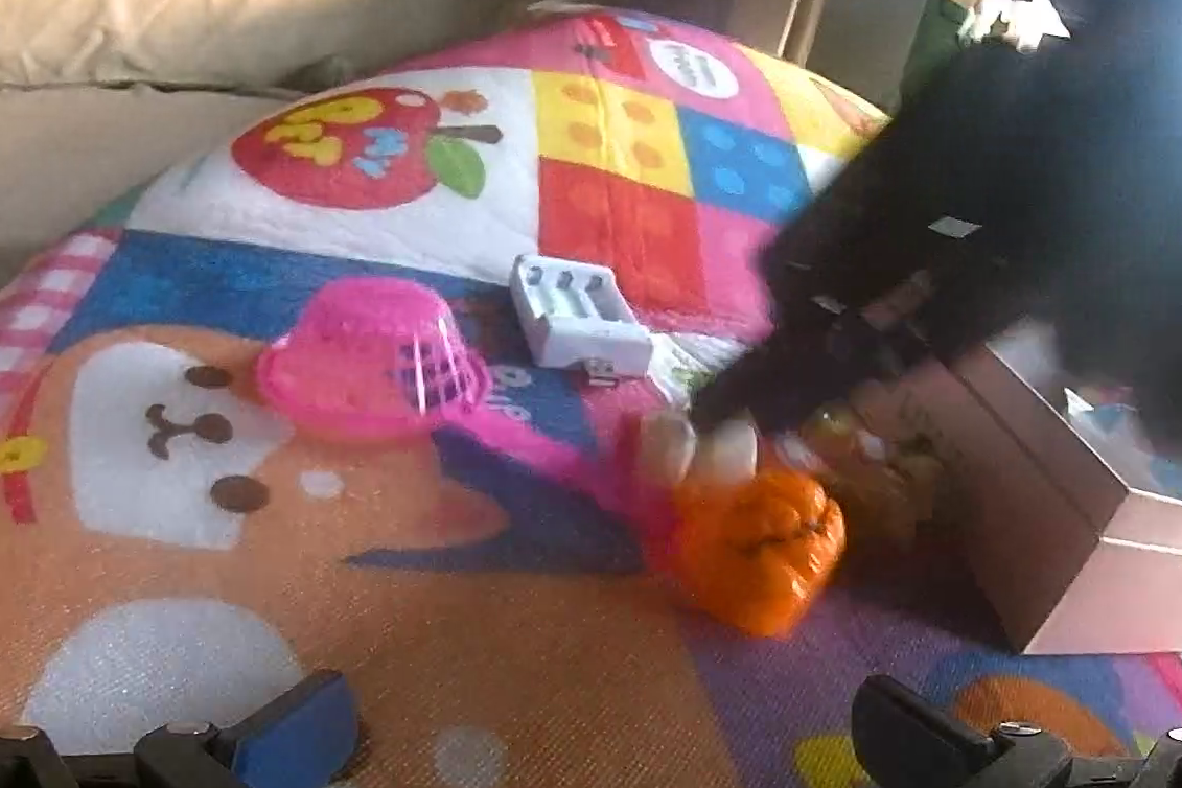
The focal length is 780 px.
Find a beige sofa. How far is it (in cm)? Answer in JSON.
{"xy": [74, 43], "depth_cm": 85.6}
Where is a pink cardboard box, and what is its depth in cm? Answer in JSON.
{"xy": [1090, 522], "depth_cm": 20.6}
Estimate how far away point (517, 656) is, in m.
0.18
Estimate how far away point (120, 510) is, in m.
0.17
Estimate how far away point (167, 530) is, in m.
0.17
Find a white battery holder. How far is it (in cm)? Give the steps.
Location: (580, 311)
Edge pixels: (514, 307), (652, 332)
Apparent size = √((652 - 514)² + (332 - 307)²) = 140 px
True size ≈ 6.0 cm
Distance from the camera = focal length · true size / apparent size = 780 · 6.0 / 140 = 33.4 cm
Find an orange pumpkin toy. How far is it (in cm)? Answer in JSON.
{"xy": [750, 553], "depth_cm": 20.2}
